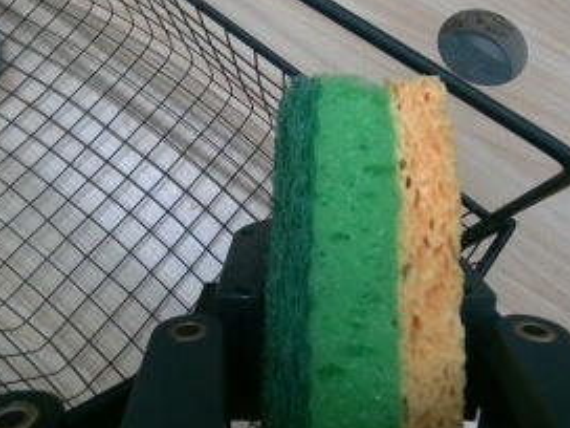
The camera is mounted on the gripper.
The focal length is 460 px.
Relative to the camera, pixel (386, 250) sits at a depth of 65 mm.
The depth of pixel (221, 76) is 236 mm.
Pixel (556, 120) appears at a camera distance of 234 mm.
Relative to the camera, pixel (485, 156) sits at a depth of 226 mm.
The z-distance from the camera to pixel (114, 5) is 249 mm.
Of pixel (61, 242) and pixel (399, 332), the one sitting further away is pixel (61, 242).
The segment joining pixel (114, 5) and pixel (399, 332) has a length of 250 mm.
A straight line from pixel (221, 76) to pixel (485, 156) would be 139 mm long.
